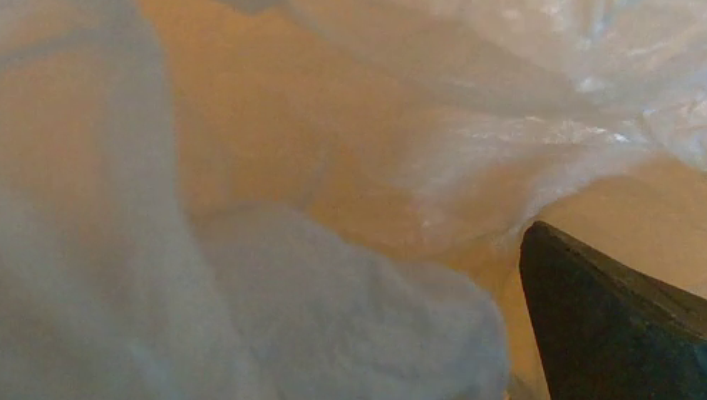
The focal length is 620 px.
Is the distance from the camera to point (136, 222) greater than the distance to point (686, 336)?
Yes.
Range to point (664, 71)? Answer in centimetres.
Point (664, 71) sits about 16.1 centimetres away.
Can you estimate how far point (686, 336) is from point (136, 222)? Answer in centimetres.
I'd say 10.3 centimetres.
How long would a straight line from point (532, 389) to point (262, 70) be? Answer in centimetres.
Best guess: 10.3 centimetres.
Are the camera and point (637, 377) separated by more than 13 centimetres?
No.
Say the depth of point (262, 70). Answer in centimetres.
Maybe 15.3 centimetres.
How much distance separates the camera from point (633, 366)? Answer in centimetres.
Roughly 9.3 centimetres.
distance from camera to point (532, 389)? Answer in centimetres.
15.5 centimetres, roughly.
